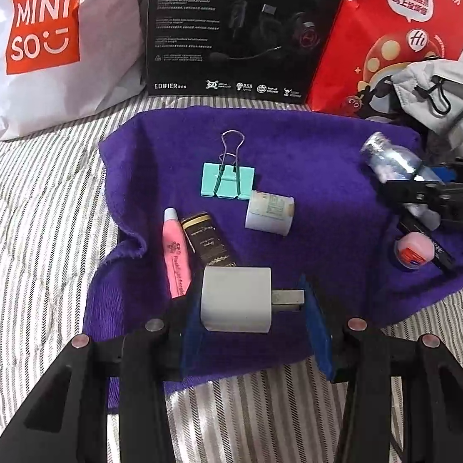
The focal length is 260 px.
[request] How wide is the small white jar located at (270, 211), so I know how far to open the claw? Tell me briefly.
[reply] About 1.3 inches.
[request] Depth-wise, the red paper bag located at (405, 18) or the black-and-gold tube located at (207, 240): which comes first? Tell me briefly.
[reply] the black-and-gold tube
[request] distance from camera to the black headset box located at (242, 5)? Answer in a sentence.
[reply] The camera is 8.2 inches from the black headset box located at (242, 5).
